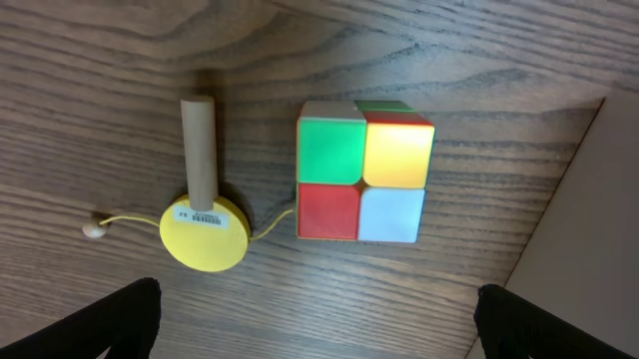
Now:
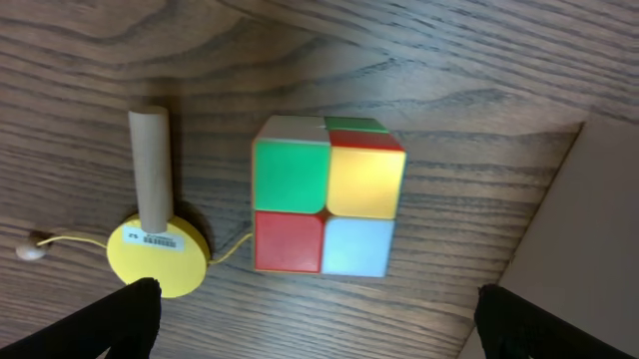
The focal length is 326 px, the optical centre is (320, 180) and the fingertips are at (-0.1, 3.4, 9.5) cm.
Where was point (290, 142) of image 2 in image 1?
[330, 120]
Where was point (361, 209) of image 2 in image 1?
[395, 180]
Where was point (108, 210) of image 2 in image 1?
[160, 193]
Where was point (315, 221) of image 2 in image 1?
[352, 192]
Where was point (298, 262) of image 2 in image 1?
[337, 230]
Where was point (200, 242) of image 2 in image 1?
[242, 220]
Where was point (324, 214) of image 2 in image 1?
[361, 185]
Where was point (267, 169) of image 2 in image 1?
[309, 145]
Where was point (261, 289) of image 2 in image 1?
[296, 264]
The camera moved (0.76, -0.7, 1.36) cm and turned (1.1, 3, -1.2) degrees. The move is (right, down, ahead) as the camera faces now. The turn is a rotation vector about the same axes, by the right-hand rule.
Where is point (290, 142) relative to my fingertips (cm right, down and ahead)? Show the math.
Same point in image 1: (330, 120)
Lens distortion: small
With the camera's turn undone = (330, 120) rotated by (-1.1, -3, 1.2) degrees = (314, 127)
Parallax in x = 314 - 290 = 24 px
Pixels from centre = 314 - 320 = -6 px
Depth = (focal length * move right - pixels from centre * move ahead) / parallax = (326 * 0.76 - (-6) * 1.36) / 24 = (247.76 - (-8.16)) / 24 = 255.92 / 24 = 10.7 cm
Right of the camera = (x - centre x) * depth / focal length = (290 - 320) * 10.7 / 326 = -1.0 cm
Down from the camera = (y - centre y) * depth / focal length = (142 - 180) * 10.7 / 326 = -1.2 cm
Offset = (right, down, depth) - fingertips = (-1.0, -1.2, 10.7) - (-0.1, 3.4, 9.5) = (-0.9, -4.6, 1.2) cm
Between the fingers? no
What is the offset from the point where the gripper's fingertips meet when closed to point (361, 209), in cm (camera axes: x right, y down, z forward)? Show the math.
Same point in image 1: (395, 180)
Lens distortion: small
With the camera's turn undone = (395, 180) rotated by (-1.1, -3, 1.2) degrees = (377, 188)
Parallax in y = 188 - 209 = -21 px
Pixels from centre = 188 - 180 = 8 px
Depth = (focal length * move down - pixels from centre * move ahead) / parallax = (326 * (-0.7) - 8 * 1.36) / (-21) = (-228.2 - 10.88) / (-21) = -239.08 / (-21) = 11.4 cm
Right of the camera = (x - centre x) * depth / focal length = (361 - 320) * 11.4 / 326 = 1.4 cm
Down from the camera = (y - centre y) * depth / focal length = (209 - 180) * 11.4 / 326 = 1.0 cm
Offset = (right, down, depth) - fingertips = (1.4, 1.0, 11.4) - (-0.1, 3.4, 9.5) = (1.5, -2.4, 1.9) cm
Between the fingers? no
